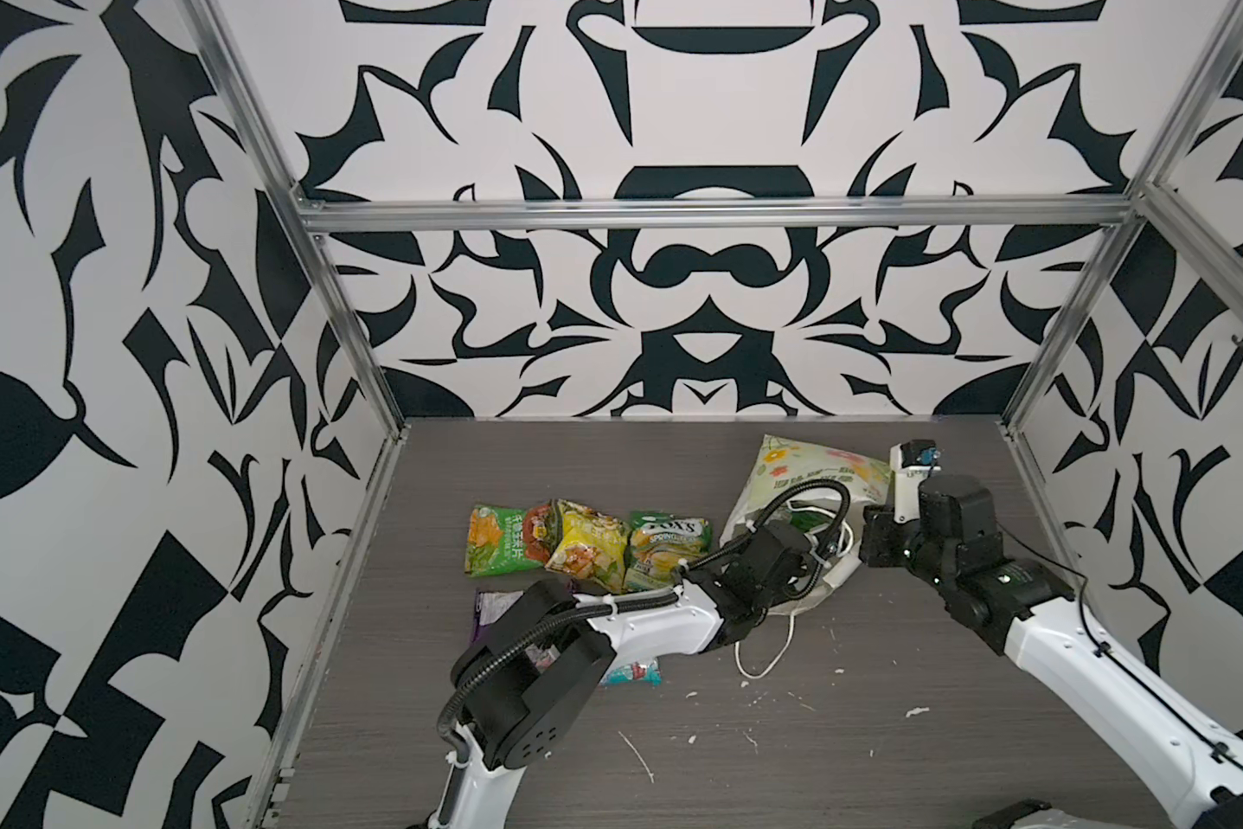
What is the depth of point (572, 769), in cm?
84.6
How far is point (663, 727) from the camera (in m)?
0.883
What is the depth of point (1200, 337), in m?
0.848
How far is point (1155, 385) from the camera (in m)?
0.920
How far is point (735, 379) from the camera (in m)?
1.214
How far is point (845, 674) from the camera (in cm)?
92.5
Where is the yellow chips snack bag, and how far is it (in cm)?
(591, 545), 97.8 cm
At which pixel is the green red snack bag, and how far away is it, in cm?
(502, 540), 102.4 cm
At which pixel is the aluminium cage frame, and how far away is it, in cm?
(1229, 279), 76.6 cm
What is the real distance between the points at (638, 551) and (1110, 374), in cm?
78.9
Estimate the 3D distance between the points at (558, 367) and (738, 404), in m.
0.345
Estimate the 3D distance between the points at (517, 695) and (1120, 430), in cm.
96.3
